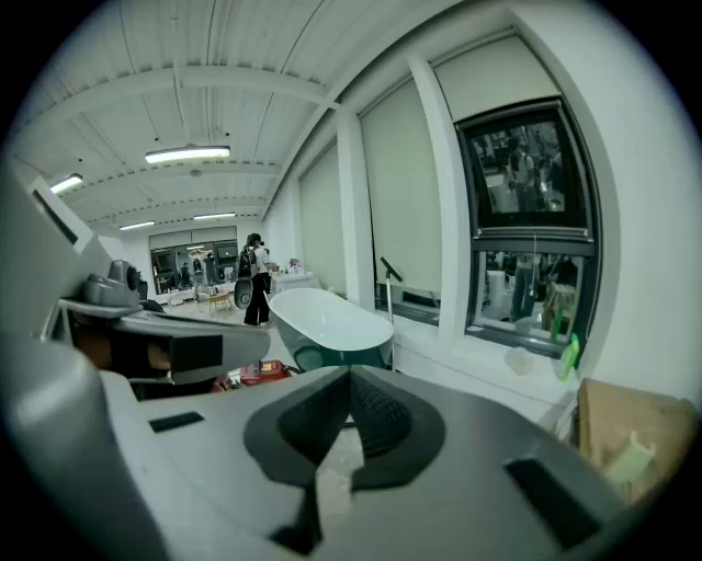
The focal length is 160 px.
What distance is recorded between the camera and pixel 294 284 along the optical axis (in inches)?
88.76

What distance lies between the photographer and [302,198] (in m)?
2.79

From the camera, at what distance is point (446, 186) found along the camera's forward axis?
743 millimetres

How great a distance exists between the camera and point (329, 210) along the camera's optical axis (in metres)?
2.07

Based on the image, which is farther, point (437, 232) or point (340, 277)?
point (340, 277)

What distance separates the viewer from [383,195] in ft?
4.54

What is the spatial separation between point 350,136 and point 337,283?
1685mm

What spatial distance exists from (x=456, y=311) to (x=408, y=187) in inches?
38.30

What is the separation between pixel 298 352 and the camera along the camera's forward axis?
1197mm

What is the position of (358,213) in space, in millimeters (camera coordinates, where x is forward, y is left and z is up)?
(1481, -65, 647)

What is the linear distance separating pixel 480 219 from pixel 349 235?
1.09m

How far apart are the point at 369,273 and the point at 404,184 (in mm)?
858

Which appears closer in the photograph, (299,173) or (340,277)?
(340,277)

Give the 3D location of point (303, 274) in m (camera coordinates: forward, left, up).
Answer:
(2.413, 0.714, 0.115)

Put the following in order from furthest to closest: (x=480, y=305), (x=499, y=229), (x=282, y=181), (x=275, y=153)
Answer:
(x=282, y=181) > (x=275, y=153) > (x=480, y=305) > (x=499, y=229)

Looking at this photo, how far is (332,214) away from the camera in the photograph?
201.5cm

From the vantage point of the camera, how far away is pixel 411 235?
4.025 ft

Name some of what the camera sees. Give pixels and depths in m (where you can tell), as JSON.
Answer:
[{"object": "bathtub", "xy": [329, 319], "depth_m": 1.708}, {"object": "green bottle", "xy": [567, 357]}]
